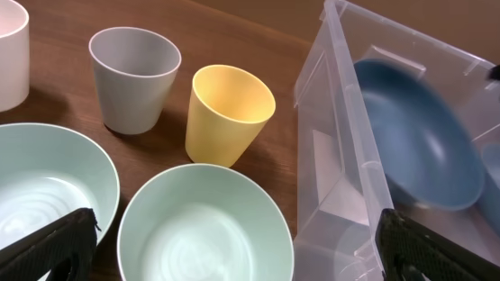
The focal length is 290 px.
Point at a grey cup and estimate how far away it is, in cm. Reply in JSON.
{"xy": [136, 58], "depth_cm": 29.5}
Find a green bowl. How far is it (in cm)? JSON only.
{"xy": [204, 232], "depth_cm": 24.3}
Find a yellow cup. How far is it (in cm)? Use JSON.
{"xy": [232, 104], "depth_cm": 30.2}
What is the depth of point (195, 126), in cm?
25.7
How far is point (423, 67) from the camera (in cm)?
42.6
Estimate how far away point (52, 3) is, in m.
0.41
